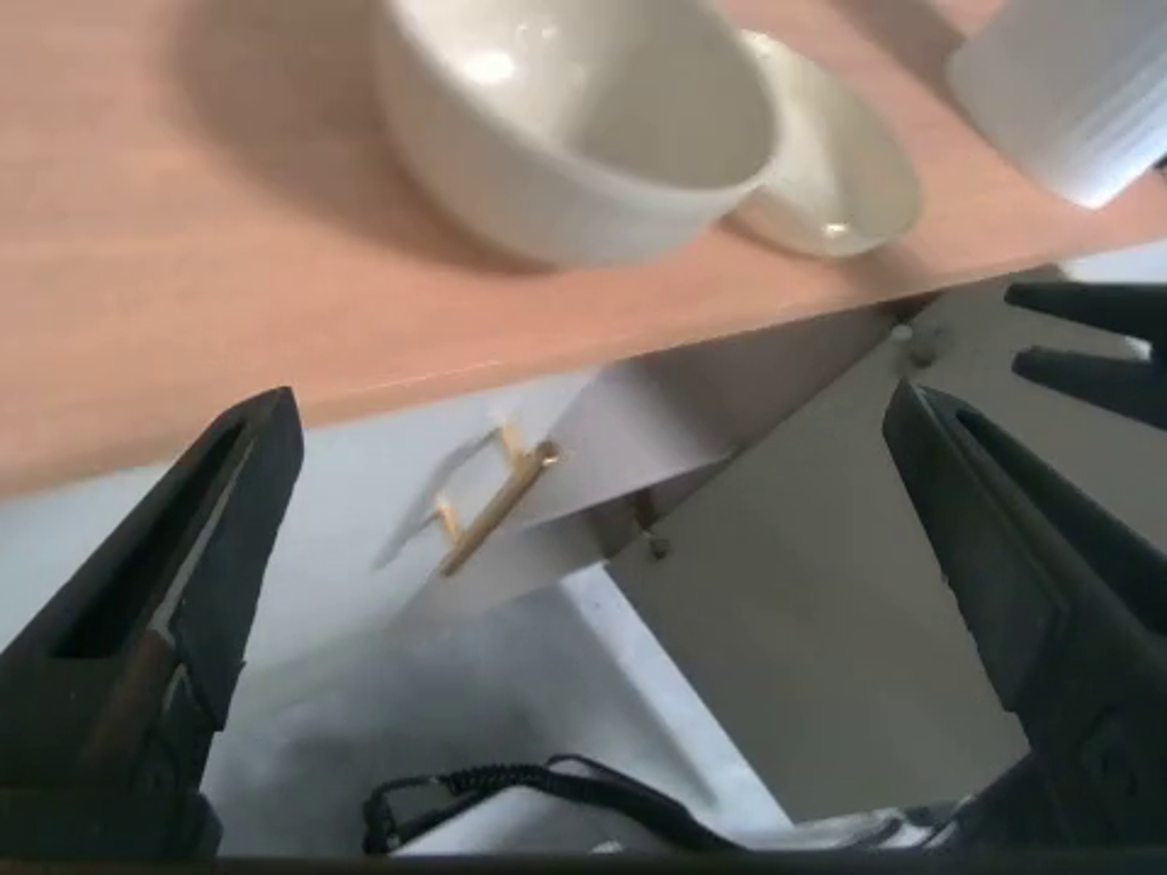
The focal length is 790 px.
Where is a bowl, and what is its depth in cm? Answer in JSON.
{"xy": [582, 117], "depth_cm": 33.9}
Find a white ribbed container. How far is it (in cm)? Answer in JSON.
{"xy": [1090, 81], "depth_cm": 50.1}
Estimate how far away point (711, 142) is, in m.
0.297
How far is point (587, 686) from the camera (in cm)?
106.4
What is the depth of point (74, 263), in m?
0.214
